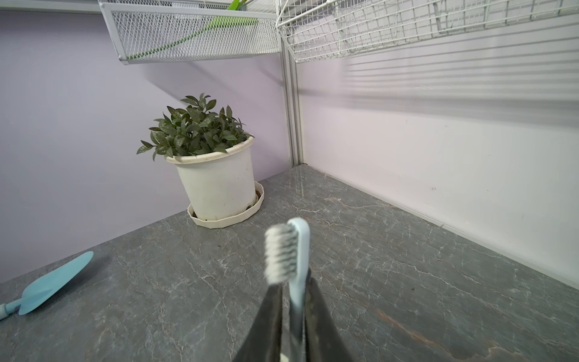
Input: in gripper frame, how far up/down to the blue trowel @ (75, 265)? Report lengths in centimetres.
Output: Move the gripper 17.7 centimetres down.
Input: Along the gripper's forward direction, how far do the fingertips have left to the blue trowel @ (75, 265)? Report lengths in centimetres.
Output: Approximately 16.5 centimetres.
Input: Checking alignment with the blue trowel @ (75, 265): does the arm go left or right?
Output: Pretty sure it's left.
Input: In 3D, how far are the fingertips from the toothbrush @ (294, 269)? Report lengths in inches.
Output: Distance is 1.2 inches.
